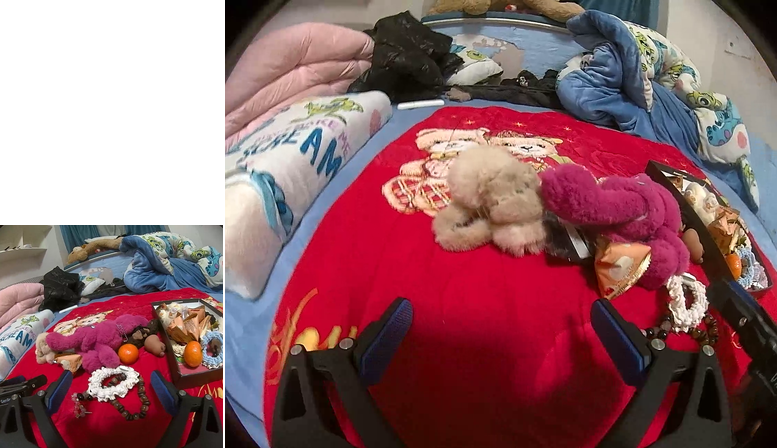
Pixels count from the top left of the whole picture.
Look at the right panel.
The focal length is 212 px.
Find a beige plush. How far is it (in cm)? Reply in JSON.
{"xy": [495, 199], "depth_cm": 14.6}
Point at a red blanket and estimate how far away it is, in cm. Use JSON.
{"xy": [466, 293], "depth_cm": 13.9}
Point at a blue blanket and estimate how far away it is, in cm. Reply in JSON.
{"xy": [622, 75], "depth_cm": 53.2}
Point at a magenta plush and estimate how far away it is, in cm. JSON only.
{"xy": [611, 203], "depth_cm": 14.6}
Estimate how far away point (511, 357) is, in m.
0.111
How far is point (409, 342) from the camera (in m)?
0.108
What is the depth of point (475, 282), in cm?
14.6
